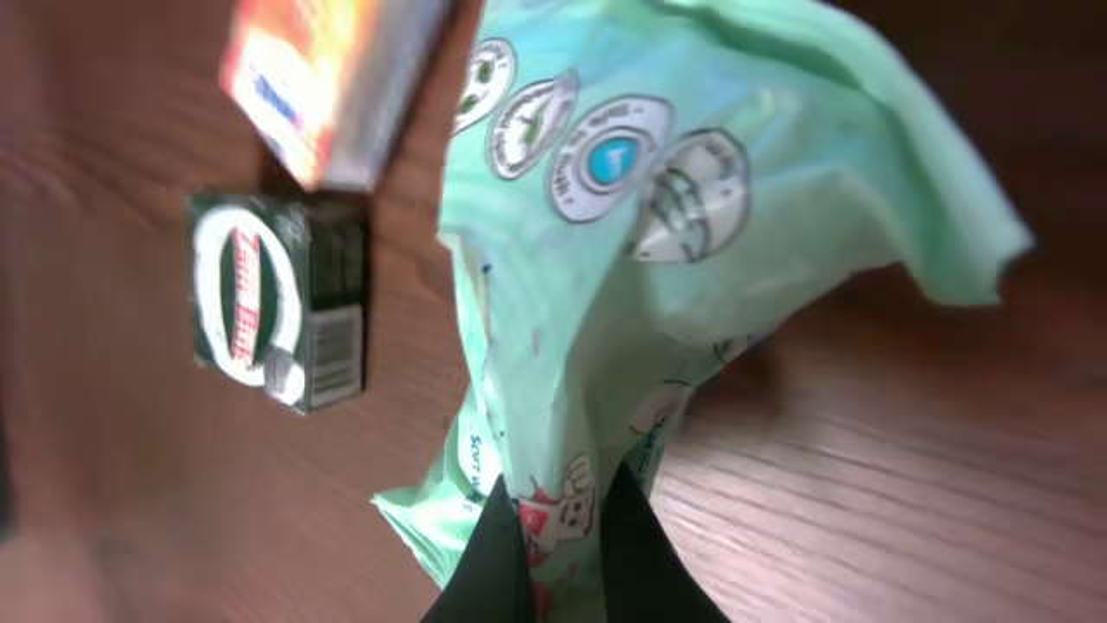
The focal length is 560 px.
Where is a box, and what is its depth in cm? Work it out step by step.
Position in the image: (279, 250)
Edges: (279, 201), (279, 400)
Apparent span = 400 - 201 = 199 px
True span ≈ 6.1 cm
Depth = focal length × true span / apparent span = 560 × 6.1 / 199 = 17.2 cm
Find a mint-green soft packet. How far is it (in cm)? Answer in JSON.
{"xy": [713, 156], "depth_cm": 6.7}
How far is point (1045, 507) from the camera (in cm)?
9.8
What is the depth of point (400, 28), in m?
0.135
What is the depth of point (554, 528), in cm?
7.1
